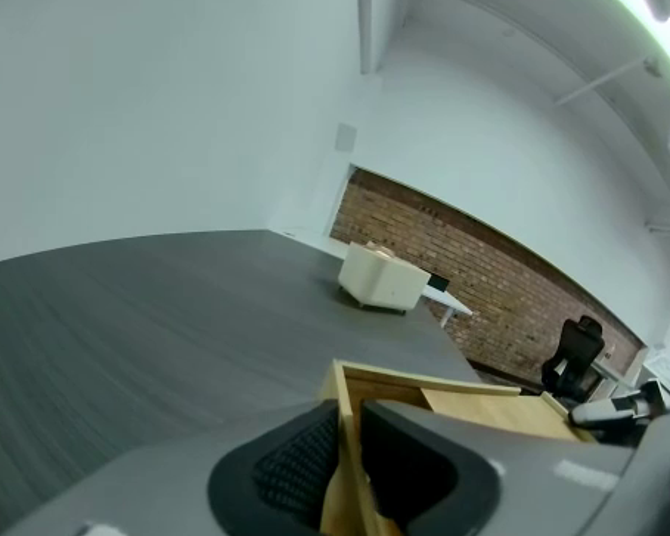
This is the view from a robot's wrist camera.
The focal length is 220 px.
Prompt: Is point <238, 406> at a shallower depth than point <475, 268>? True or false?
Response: True.

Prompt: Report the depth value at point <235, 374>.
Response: About 19.3 centimeters.

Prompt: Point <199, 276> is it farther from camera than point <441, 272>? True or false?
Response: False.

